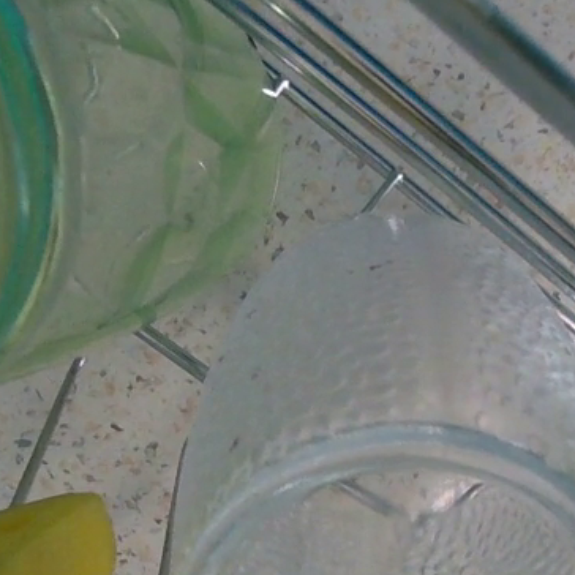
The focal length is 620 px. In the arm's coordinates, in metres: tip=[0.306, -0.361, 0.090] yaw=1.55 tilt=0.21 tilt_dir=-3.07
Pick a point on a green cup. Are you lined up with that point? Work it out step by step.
Green cup: pixel (15, 166)
Where the gripper would land: (393, 358)
Offset right in the picture: about -0.032 m
Offset up in the picture: about 0.055 m
Picture right, in the arm's axes = (cos(yaw), sin(yaw)) = (cos(1.55), sin(1.55)) = (0.021, 1.000)
Picture up, in the arm's axes = (-sin(yaw), cos(yaw)) = (-1.000, 0.021)
Move = offset right * picture right + offset up * picture up = -0.032 * (0.021, 1.000) + 0.055 * (-1.000, 0.021) = (-0.056, -0.031) m
New position = tip + move = (0.306, -0.361) + (-0.056, -0.031) = (0.250, -0.392) m
Distance to move = sqrt((-0.056)^2 + (-0.031)^2) = 0.064 m
Lined up (within 0.02 m)? 0.064 >= 0.02, so no
